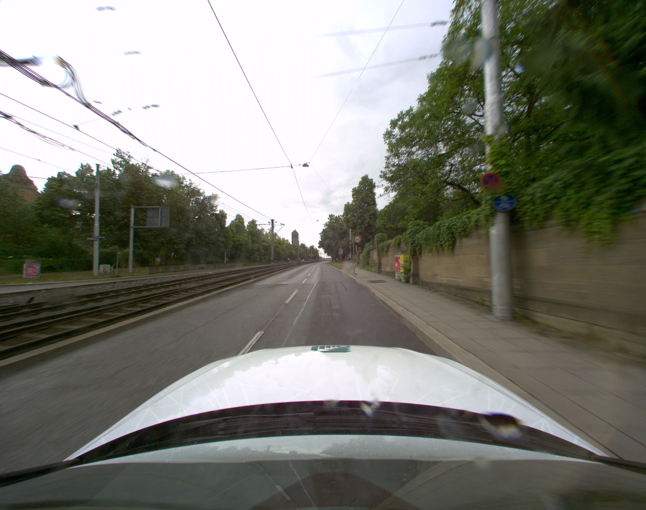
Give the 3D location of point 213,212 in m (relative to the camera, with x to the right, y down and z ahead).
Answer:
(-18.95, -6.78, 40.34)

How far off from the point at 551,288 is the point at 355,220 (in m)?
38.0

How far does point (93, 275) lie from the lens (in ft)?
72.1

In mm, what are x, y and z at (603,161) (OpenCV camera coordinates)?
(3809, -1257, 3332)

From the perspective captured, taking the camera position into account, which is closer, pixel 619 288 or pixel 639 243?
pixel 639 243

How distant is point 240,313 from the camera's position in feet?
21.3

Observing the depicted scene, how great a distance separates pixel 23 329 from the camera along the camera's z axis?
18.3ft

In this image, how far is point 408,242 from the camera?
1180 centimetres

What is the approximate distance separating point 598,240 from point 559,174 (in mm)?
1175

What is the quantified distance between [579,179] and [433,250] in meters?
6.03

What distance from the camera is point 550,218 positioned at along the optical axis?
433 centimetres

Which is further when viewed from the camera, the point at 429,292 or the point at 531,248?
the point at 429,292

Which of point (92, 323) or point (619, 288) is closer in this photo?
point (619, 288)

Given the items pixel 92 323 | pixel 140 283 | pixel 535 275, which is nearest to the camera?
pixel 535 275

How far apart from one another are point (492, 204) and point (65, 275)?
31009 mm

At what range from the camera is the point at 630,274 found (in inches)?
127

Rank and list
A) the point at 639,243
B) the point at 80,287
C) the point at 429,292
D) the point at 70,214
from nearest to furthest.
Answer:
the point at 639,243 < the point at 429,292 < the point at 80,287 < the point at 70,214

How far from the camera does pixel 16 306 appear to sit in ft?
26.3

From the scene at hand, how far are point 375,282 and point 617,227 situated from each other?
9.13 m

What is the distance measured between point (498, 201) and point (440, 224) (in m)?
3.44

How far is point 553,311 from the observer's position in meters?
4.35

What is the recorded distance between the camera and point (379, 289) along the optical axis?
9.64 metres

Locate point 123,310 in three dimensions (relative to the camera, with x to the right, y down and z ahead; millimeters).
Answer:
(-6693, 1859, 7951)
